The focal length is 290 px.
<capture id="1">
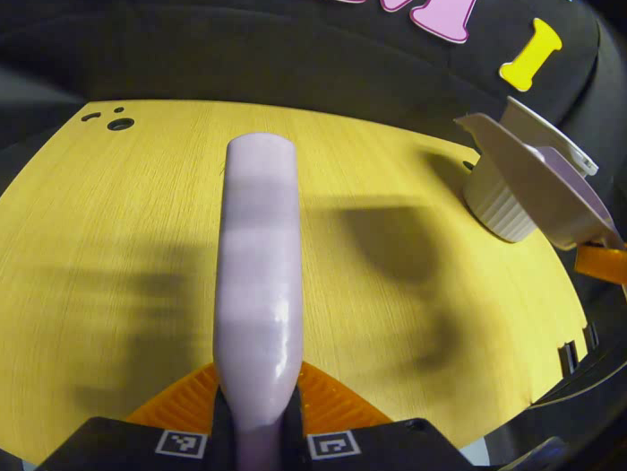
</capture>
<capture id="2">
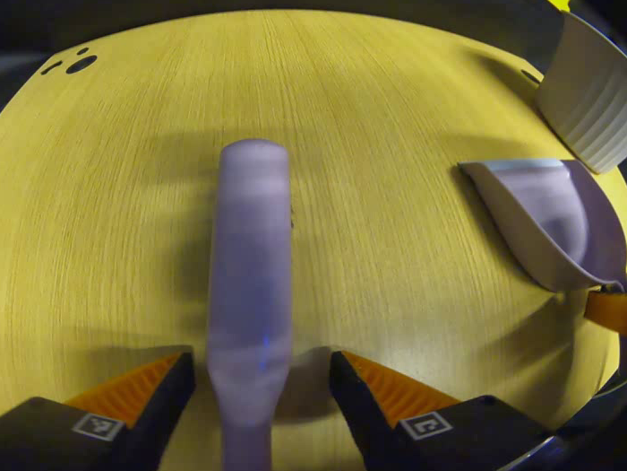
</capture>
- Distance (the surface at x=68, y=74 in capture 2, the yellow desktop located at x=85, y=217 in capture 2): 0.347 metres
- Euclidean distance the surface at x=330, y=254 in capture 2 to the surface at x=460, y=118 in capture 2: 0.250 metres
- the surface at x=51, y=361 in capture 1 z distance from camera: 0.169 metres
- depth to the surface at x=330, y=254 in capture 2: 0.195 metres
